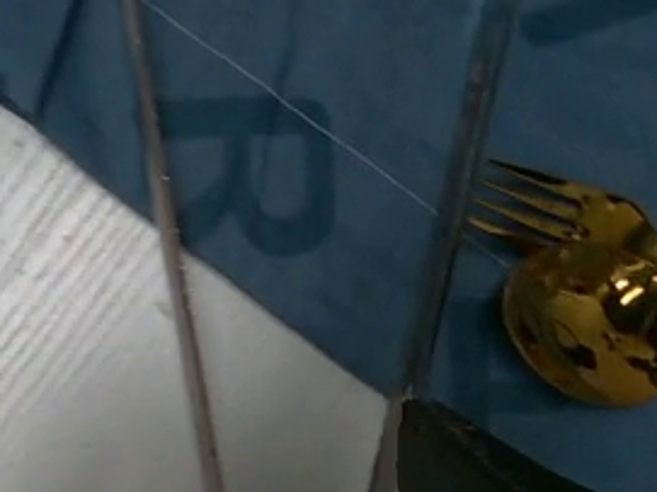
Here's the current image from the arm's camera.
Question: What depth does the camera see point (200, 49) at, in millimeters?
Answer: Point (200, 49) sits about 272mm away.

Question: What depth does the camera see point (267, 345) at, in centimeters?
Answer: It's 26.9cm away.

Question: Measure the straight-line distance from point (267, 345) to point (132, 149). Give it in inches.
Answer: Estimated: 2.6in.

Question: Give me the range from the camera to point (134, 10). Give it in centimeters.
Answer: It's roughly 26.8cm from the lens.

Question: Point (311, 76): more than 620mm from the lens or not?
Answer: No

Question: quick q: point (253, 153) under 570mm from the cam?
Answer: Yes

